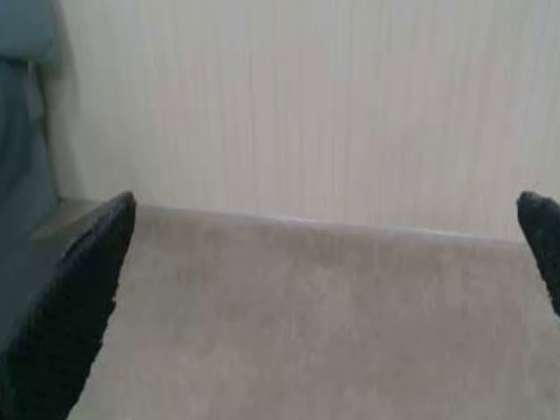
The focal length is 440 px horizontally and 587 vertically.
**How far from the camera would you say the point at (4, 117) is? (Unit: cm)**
I'd say 82.5 centimeters.

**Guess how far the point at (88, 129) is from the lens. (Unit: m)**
About 0.953 meters.

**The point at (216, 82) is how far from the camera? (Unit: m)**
Its depth is about 0.836 meters.

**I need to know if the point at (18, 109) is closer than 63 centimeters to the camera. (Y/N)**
N

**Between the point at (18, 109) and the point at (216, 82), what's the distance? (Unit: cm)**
Straight line: 39.3 centimeters.

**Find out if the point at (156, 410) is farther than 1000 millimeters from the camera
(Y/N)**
N

